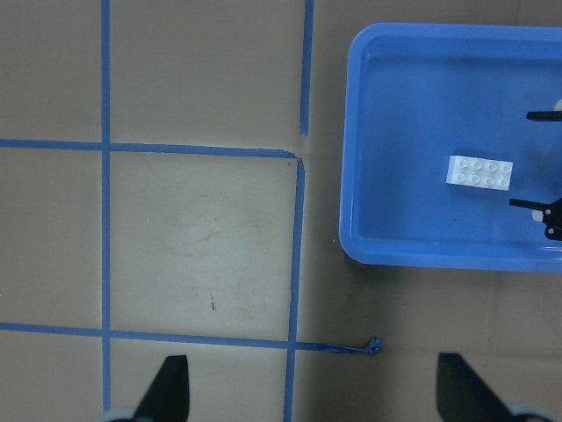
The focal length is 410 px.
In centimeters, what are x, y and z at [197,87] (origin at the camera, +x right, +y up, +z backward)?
(-10.6, 14.2, -47.6)

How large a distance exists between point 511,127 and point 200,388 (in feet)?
1.625

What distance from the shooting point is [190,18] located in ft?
1.517

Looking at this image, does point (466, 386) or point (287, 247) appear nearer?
point (466, 386)

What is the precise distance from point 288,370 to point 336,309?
0.101 metres

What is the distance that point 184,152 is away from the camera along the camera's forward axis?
490 mm

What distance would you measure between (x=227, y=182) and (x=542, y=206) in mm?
343

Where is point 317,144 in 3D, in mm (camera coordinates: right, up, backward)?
(34, 77, -481)

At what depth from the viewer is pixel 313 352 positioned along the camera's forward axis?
0.517 m

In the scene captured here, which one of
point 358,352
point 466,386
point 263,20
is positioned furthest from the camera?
point 358,352

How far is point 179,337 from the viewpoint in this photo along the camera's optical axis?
0.525 metres

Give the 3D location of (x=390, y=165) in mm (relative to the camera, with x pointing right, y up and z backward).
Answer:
(119, 52, -480)

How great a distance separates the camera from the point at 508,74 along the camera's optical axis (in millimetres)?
454

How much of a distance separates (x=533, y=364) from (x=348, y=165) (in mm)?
340

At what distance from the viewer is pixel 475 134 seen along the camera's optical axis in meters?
0.469

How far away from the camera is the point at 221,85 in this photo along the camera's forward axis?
475 mm

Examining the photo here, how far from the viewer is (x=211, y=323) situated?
1.710 ft

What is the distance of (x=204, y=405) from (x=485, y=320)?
37.2 centimetres

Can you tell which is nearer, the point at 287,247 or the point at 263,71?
the point at 263,71

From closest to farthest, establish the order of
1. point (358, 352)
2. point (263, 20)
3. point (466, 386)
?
point (466, 386), point (263, 20), point (358, 352)

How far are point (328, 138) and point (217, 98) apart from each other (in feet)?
0.452

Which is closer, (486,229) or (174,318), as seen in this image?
(486,229)

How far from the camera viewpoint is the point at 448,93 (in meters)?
0.462
